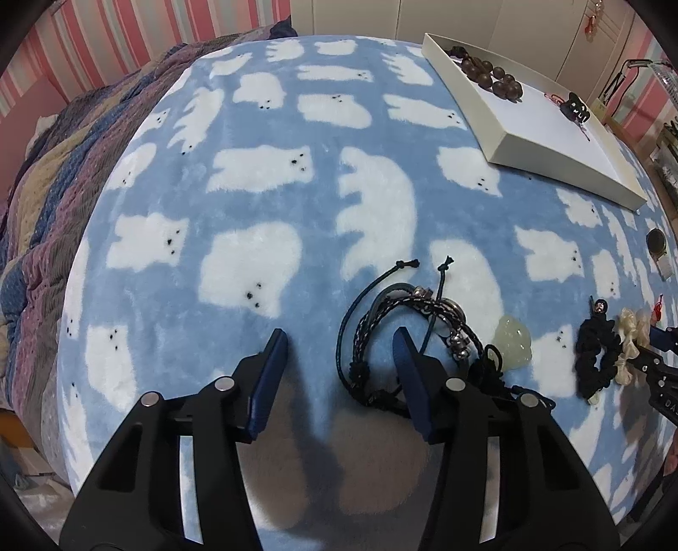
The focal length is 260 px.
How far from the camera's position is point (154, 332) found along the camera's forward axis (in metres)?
0.117

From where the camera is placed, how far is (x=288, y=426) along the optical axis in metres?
0.106

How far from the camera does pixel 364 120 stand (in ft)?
0.597

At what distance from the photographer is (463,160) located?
0.574ft

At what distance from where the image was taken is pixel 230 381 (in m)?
0.075

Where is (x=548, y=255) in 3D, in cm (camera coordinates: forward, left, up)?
(14.7, -15.5, 1.1)

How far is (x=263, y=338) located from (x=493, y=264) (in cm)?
13.9

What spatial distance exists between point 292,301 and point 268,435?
68mm

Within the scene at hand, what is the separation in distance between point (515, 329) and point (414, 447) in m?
0.088

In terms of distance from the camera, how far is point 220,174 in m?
0.159

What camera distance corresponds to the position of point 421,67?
23.4cm

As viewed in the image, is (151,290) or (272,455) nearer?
(272,455)

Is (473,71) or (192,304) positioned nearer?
(192,304)

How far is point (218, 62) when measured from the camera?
0.765ft

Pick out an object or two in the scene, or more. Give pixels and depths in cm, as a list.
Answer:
- pale jade pendant (513,343): 12.1 cm
- blanket (254,212): 14.8 cm

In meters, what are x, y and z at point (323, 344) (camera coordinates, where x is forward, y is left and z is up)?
(0.122, 0.008, -0.036)

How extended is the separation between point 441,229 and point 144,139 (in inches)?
10.85
